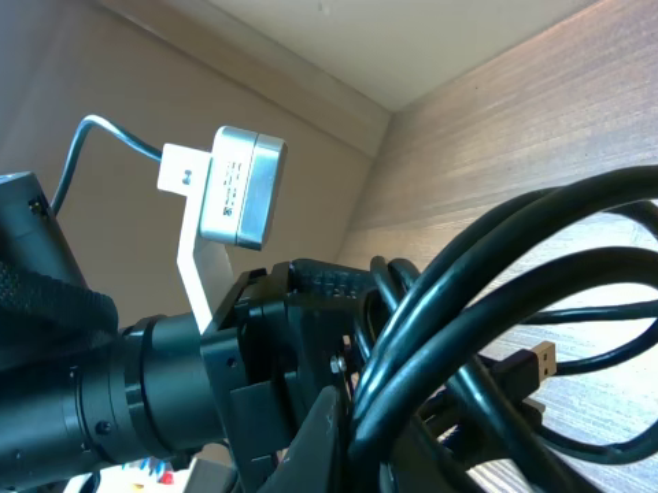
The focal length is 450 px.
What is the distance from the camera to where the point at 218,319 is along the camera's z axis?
6.40 inches

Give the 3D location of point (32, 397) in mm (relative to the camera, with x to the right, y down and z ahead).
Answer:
(-110, 57, 173)

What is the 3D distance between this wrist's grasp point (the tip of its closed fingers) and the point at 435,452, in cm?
3.2

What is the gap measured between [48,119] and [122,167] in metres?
0.134

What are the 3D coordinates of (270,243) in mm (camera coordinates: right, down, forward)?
(-112, -7, 883)

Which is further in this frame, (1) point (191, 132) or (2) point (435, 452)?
(1) point (191, 132)

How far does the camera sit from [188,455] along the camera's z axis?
18.5 centimetres

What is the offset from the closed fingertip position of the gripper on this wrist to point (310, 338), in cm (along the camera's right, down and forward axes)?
(-1.3, -0.3, 6.0)

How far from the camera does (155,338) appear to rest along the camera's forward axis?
181 millimetres

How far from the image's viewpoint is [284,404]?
15.3cm

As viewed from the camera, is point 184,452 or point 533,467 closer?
point 533,467

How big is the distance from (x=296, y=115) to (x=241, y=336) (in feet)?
2.605

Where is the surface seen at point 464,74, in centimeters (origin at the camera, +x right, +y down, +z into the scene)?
(22.5, -28.6, 72.0)

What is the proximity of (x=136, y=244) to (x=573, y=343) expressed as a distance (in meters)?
0.725

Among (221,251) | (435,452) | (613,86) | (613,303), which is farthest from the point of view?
(613,86)

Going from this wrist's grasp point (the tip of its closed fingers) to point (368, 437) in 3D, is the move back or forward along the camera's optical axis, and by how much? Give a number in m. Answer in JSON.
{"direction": "back", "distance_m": 0.025}

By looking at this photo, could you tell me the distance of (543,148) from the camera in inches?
18.56

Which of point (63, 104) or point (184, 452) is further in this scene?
point (63, 104)

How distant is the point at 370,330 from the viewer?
15.8 centimetres

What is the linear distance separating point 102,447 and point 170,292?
2.295ft

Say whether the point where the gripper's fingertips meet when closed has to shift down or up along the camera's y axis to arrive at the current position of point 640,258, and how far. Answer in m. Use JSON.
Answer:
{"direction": "up", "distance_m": 0.033}

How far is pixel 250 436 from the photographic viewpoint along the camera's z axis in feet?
0.491

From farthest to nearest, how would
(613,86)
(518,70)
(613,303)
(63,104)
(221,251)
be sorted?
(63,104) > (518,70) > (613,86) > (613,303) > (221,251)

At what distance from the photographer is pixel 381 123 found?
93.8 cm

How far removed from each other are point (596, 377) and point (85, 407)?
330 millimetres

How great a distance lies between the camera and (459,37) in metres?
0.645
